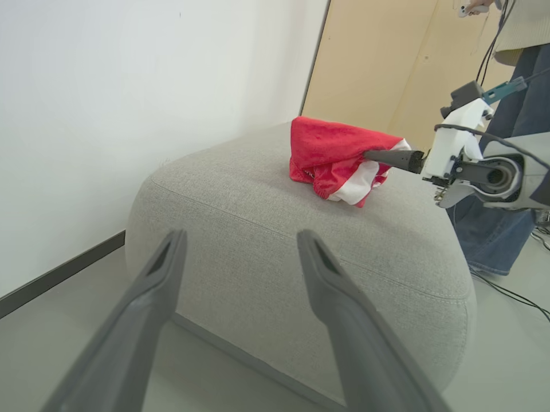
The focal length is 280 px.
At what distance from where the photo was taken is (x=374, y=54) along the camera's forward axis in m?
1.54

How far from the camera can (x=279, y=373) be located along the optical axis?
1.361 feet

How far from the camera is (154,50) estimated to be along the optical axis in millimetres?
667

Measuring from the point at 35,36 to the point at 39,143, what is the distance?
185 mm

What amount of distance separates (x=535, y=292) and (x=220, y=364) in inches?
46.16

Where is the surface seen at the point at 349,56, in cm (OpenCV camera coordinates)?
(40.7, -82.5, 159.4)

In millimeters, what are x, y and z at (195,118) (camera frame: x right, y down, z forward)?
(-264, -293, 919)

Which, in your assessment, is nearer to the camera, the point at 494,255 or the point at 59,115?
the point at 59,115

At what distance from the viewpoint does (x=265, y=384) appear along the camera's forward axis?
47.6cm

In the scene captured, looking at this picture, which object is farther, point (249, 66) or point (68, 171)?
point (249, 66)

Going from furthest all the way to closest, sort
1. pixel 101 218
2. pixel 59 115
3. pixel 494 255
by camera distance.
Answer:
pixel 494 255 → pixel 101 218 → pixel 59 115

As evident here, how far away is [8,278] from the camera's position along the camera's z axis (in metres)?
0.51

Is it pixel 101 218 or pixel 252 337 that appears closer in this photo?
pixel 252 337

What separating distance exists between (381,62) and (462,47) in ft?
1.18

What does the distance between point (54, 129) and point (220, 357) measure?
0.55 metres

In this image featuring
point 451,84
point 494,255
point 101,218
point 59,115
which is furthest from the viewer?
point 451,84

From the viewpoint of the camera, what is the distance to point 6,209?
0.47 metres

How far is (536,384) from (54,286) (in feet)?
3.90

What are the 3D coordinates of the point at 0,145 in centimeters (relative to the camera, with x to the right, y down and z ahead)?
(-47.7, -10.8, 43.3)

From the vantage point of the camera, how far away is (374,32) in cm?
151.3

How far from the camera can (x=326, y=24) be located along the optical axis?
1595mm

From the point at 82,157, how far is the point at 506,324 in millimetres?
1230

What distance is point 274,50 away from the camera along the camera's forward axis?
1.27 metres
